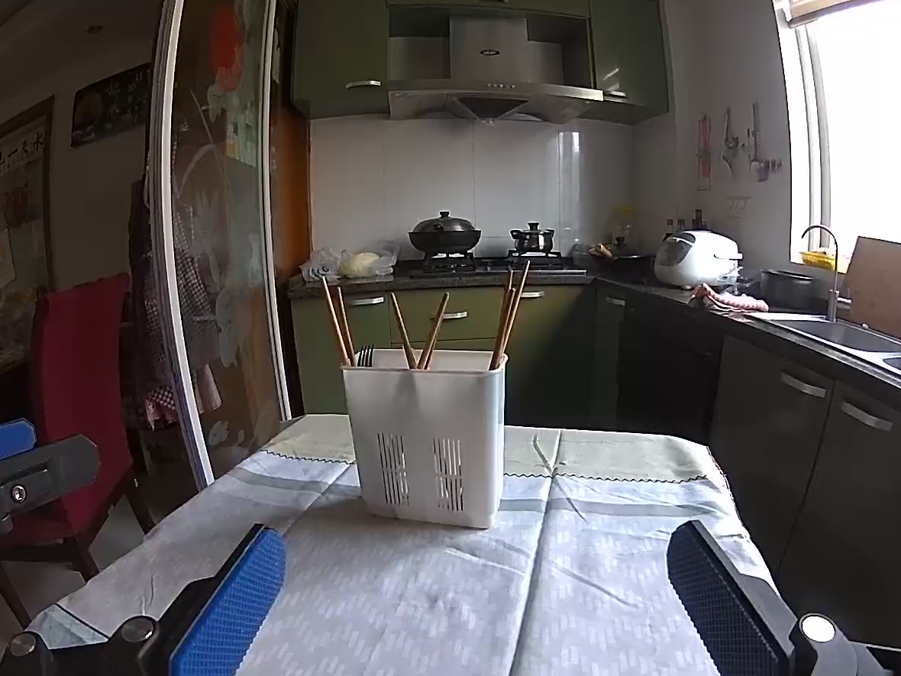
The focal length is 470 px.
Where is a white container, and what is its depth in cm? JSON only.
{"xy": [426, 429], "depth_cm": 40.7}
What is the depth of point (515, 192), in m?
2.239
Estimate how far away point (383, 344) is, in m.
1.888
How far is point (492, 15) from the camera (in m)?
1.628
